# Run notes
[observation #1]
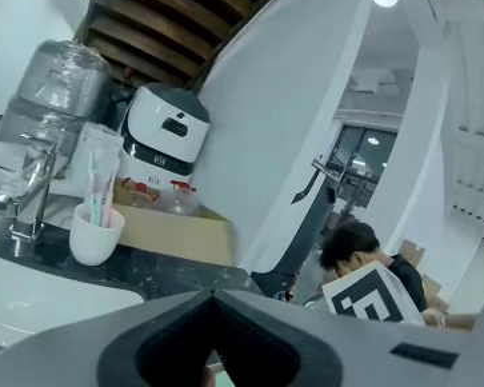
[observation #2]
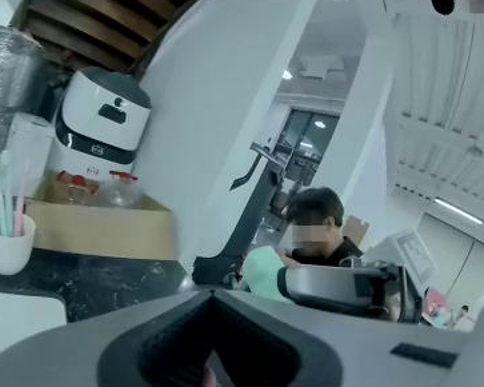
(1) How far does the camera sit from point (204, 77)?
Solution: 1039 mm
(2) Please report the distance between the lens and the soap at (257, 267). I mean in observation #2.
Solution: 168 mm
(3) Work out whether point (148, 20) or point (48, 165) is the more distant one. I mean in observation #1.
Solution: Point (148, 20)
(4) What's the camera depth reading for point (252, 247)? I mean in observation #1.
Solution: 851 mm
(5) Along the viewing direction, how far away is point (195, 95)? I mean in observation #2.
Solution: 1045 mm
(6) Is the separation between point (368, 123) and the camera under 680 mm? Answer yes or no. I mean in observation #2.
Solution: No
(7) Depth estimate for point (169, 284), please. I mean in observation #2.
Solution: 405 mm
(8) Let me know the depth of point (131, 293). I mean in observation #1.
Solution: 269 mm
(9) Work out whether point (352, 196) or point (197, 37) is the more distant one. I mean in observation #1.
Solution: Point (352, 196)
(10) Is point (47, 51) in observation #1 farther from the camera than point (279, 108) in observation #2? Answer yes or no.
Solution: No
